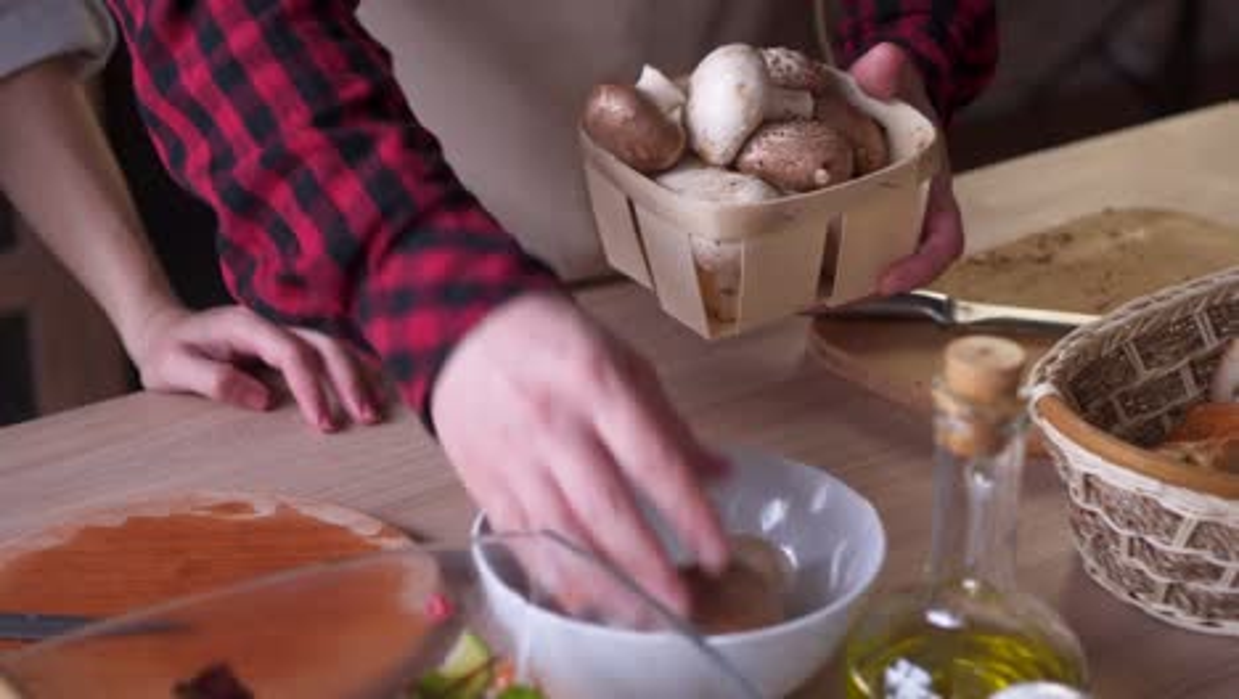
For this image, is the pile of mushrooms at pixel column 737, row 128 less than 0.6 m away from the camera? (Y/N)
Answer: N.
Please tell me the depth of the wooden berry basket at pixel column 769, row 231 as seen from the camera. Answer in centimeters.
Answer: 119.1 cm.
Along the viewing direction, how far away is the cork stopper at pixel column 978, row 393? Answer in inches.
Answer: 36.9 in.
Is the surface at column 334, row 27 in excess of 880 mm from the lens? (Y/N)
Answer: Y.
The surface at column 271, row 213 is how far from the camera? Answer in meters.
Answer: 1.152 m.
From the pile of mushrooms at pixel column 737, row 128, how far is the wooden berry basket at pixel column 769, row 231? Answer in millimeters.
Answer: 69 mm.
